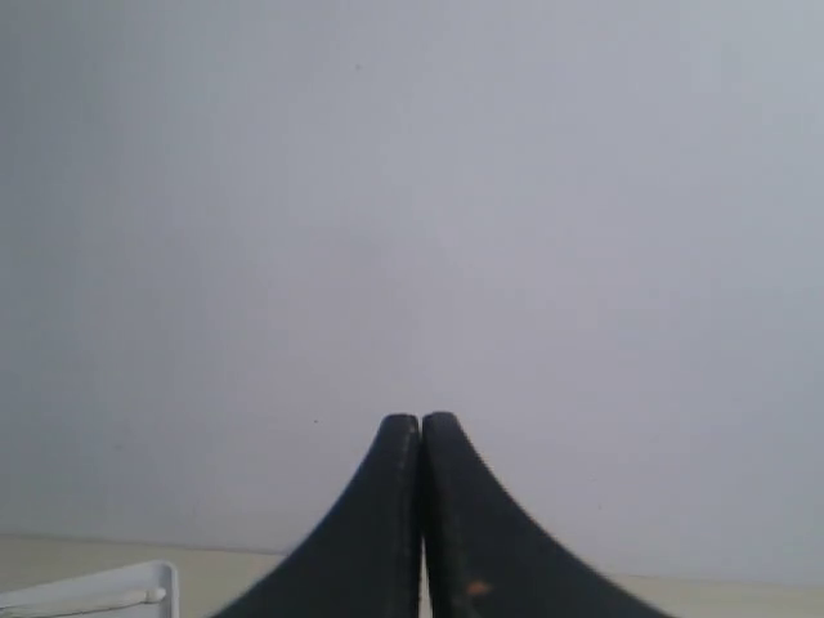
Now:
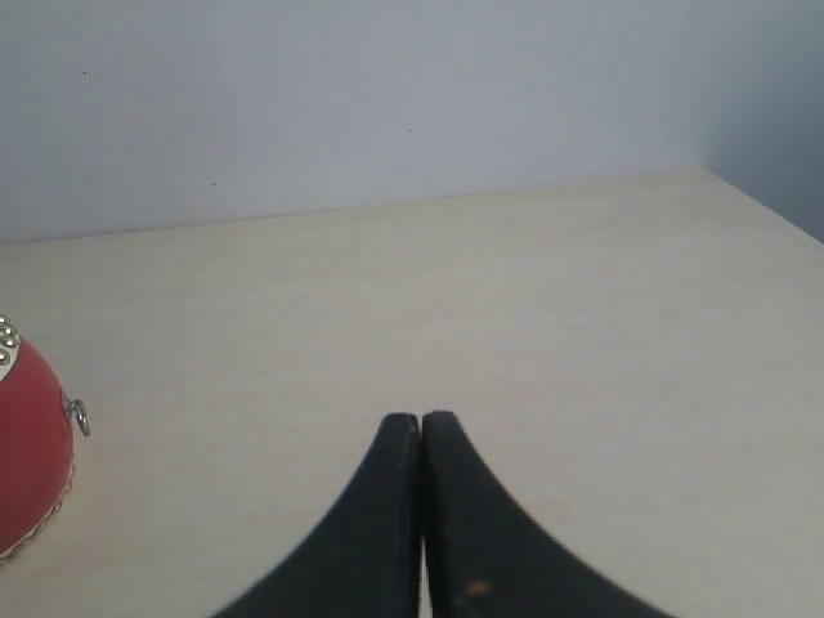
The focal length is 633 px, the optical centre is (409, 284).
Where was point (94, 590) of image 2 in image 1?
out of view
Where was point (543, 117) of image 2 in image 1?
[745, 516]
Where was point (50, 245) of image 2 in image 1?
[252, 559]
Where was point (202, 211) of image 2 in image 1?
hidden
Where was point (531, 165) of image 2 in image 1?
[729, 559]
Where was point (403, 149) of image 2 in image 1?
[590, 523]
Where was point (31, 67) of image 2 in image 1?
[275, 413]
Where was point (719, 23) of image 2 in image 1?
out of view
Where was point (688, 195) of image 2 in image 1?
out of view
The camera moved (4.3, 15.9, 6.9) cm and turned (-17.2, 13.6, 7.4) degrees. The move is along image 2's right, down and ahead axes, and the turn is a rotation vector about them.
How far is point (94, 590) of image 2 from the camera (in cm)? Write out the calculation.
Match in image 1: out of view, so can't triangulate
Depth by eye ≈ 31.2 cm
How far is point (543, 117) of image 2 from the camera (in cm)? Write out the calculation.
Match in image 1: (745, 516)
Lens distortion: small
Without the rotation = (745, 516) rotated by (17.2, -13.6, -7.4) degrees = (571, 276)
Shift in y = 276 - 117 = 159 px
Pixels from centre = 276 - 284 = -8 px
Depth = (focal length · move down - pixels from centre · move ahead) / shift = (633 · 15.9 - (-8) · 6.9) / 159 = (10064.7 - (-55.2)) / 159 = 10119.9 / 159 = 63.6 cm
